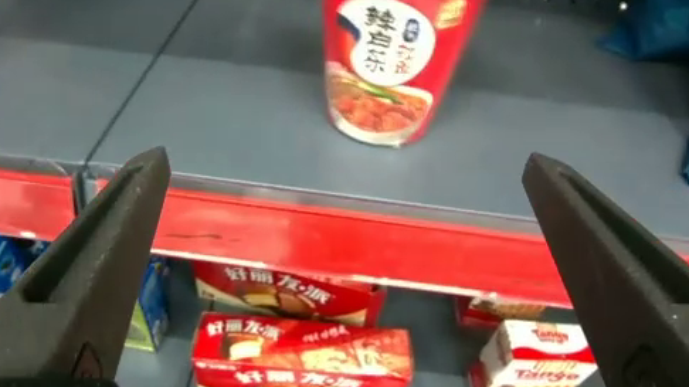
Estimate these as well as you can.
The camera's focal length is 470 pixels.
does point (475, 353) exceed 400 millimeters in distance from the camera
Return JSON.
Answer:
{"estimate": true}
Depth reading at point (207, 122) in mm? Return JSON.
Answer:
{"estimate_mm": 292}
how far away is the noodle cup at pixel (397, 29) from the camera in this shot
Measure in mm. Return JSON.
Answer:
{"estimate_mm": 232}
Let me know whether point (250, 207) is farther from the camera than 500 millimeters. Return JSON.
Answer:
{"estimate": false}
